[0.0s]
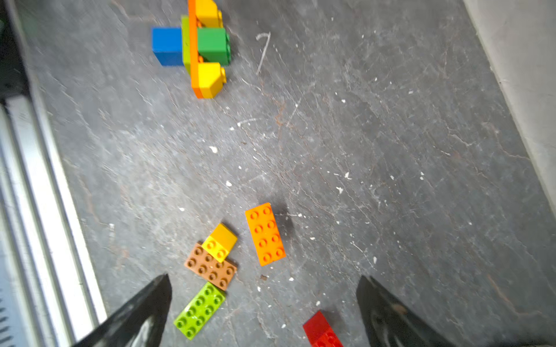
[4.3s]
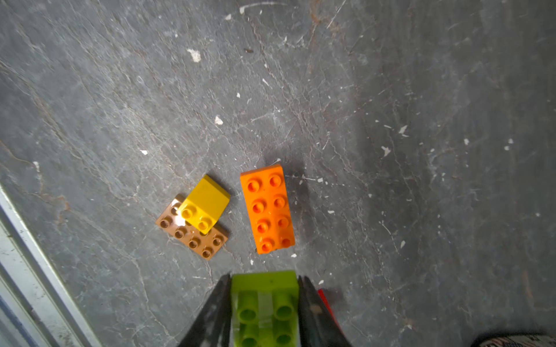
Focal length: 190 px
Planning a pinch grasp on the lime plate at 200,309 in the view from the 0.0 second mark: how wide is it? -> 3.3 cm
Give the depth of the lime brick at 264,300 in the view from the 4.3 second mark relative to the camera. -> 8.4 cm
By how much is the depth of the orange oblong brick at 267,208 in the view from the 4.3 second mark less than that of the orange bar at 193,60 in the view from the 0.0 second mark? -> 11.0 cm
